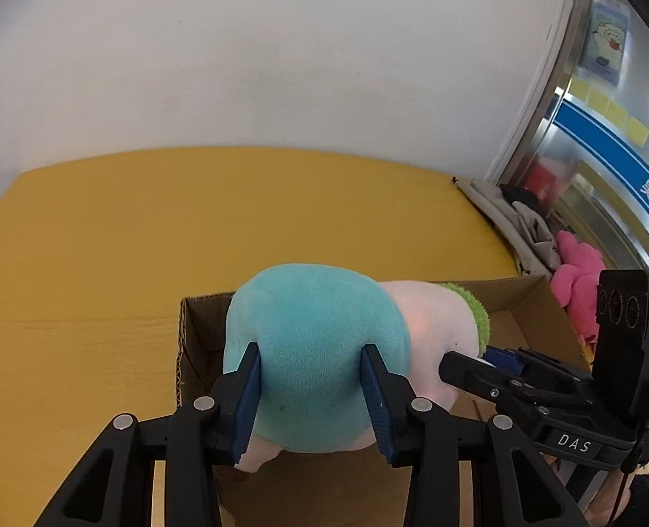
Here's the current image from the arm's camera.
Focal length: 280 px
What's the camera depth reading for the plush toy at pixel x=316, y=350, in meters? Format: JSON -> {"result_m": 0.106}
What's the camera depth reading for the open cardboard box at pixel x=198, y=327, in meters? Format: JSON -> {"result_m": 0.193}
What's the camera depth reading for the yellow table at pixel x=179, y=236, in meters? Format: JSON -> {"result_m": 0.323}
